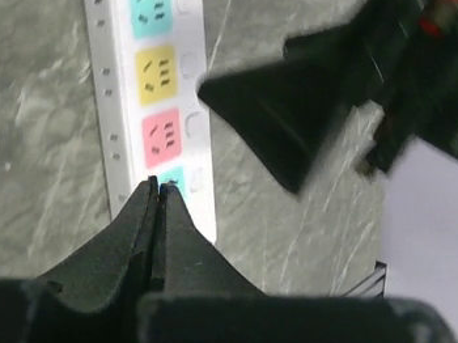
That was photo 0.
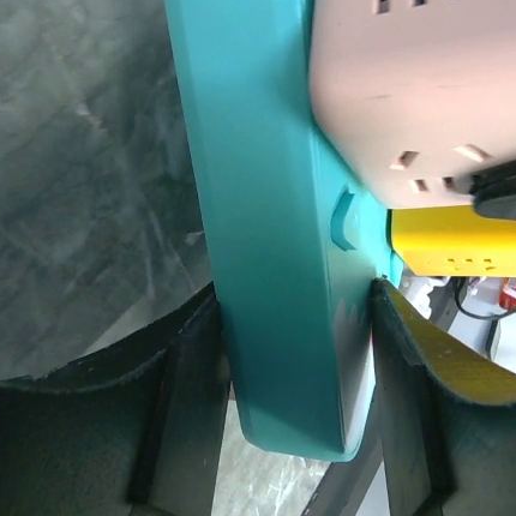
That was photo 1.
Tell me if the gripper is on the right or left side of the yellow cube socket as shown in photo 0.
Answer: right
